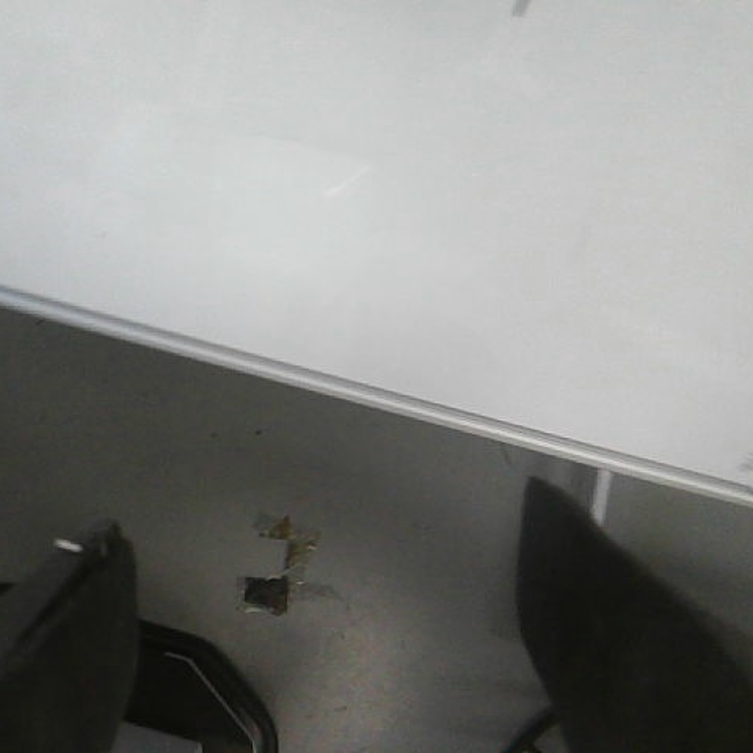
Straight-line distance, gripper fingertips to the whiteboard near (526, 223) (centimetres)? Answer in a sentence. The straight-line distance between the gripper tips and the whiteboard is 31.6 centimetres.
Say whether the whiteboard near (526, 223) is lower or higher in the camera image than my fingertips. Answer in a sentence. In the camera image, the whiteboard near (526, 223) appears higher than the fingertips.
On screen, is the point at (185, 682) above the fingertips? No.
